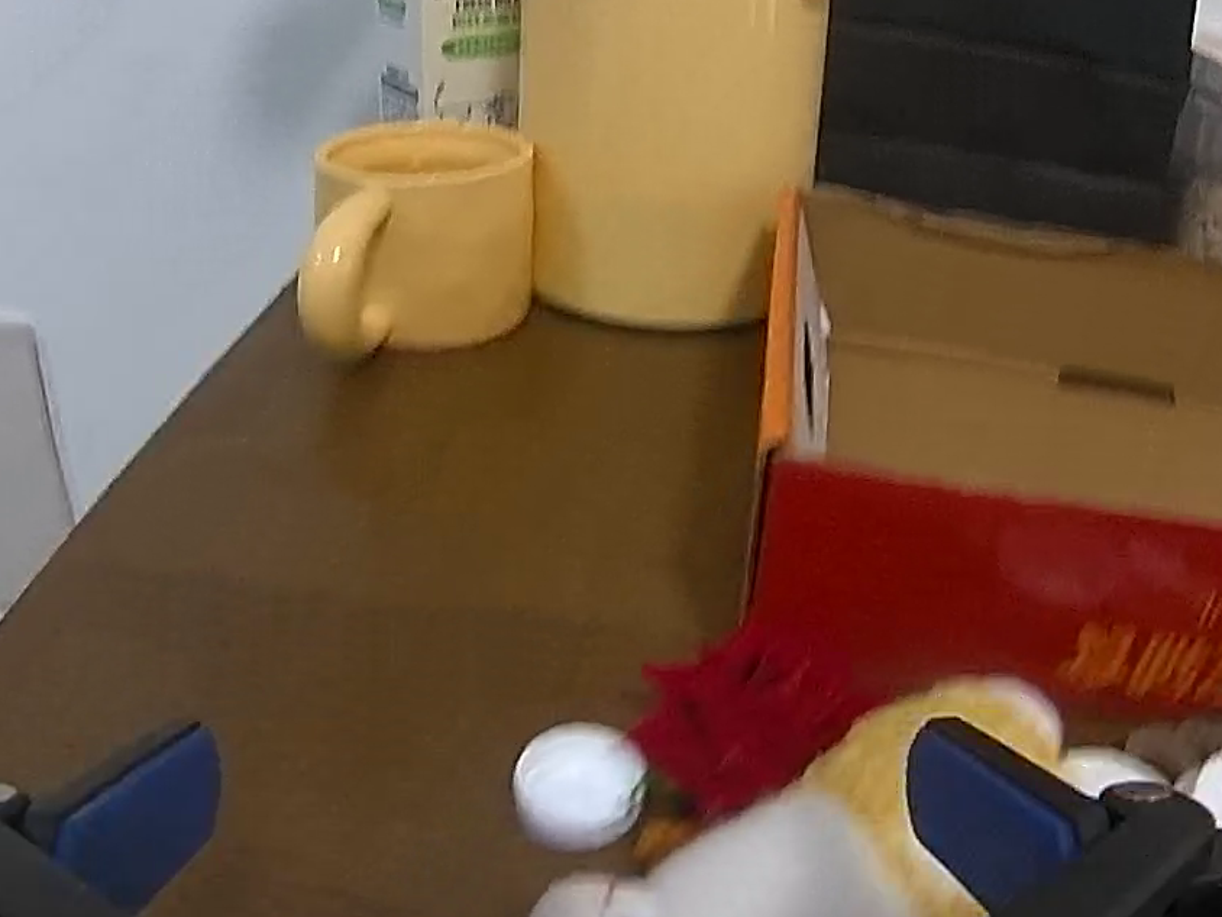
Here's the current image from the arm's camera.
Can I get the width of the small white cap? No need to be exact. Roughly 3 cm.
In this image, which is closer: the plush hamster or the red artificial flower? The plush hamster.
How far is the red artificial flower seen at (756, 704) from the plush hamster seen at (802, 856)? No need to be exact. Roughly 6 cm.
